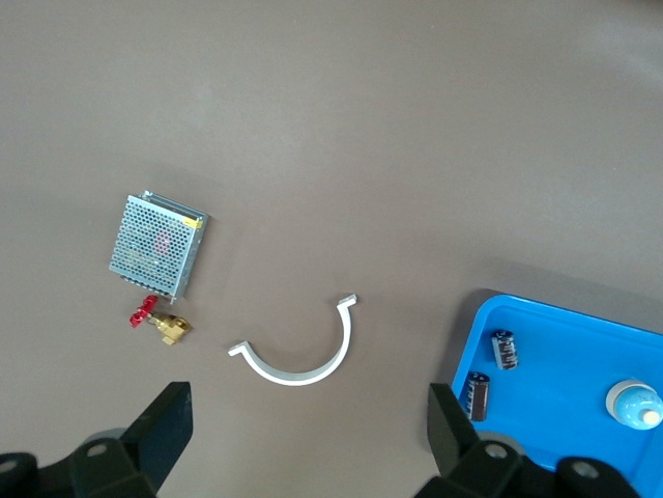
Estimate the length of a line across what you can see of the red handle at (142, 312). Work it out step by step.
True size ~ 5.1 cm
Opposite edges: (132, 326), (155, 296)
Apparent size = sqrt((155 - 132)**2 + (326 - 296)**2) = 38 px
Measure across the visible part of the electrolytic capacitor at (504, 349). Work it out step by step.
True size ~ 5.1 cm
Opposite edges: (501, 330), (508, 368)
Apparent size = sqrt((508 - 501)**2 + (368 - 330)**2) = 39 px
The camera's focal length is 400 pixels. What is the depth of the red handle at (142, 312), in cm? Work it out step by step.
Distance = focal length * true size / apparent size = 400 * 5.1 / 38 = 53.7 cm
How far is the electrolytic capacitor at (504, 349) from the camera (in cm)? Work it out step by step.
Distance = focal length * true size / apparent size = 400 * 5.1 / 39 = 52.3 cm
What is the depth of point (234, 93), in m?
0.536
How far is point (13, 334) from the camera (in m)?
0.616
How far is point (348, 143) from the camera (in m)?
0.537
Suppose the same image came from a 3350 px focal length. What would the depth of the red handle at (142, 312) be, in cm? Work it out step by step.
Distance = focal length * true size / apparent size = 3350 * 5.1 / 38 = 449.6 cm
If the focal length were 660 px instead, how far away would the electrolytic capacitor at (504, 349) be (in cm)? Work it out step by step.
Distance = focal length * true size / apparent size = 660 * 5.1 / 39 = 86.3 cm
